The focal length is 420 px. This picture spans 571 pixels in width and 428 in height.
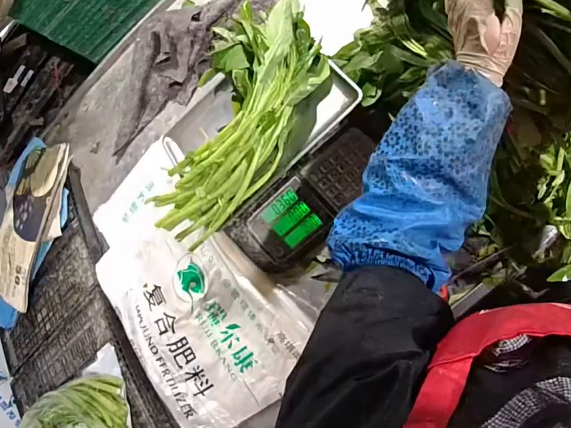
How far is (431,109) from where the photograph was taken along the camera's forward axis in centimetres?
37.9

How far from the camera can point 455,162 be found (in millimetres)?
366

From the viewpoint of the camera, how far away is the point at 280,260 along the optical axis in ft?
2.458

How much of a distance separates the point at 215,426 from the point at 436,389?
61.5cm

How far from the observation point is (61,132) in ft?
3.972

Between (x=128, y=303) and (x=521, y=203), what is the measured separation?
2.563 ft

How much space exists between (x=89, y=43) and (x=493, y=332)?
5.035 ft

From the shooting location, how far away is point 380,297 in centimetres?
34.5

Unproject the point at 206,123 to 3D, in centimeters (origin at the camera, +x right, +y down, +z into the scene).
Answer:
(-14.8, -16.7, 75.9)

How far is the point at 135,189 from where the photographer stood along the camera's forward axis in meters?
0.969

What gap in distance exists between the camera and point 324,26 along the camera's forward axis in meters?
0.841

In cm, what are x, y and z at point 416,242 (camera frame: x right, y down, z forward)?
(11.7, 2.7, 36.3)

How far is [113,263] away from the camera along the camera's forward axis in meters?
0.922

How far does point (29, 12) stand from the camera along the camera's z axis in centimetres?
107.5

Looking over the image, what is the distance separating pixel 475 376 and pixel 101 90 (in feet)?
4.047

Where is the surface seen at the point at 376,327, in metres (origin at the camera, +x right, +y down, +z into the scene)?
(0.070, 0.090, 0.316)
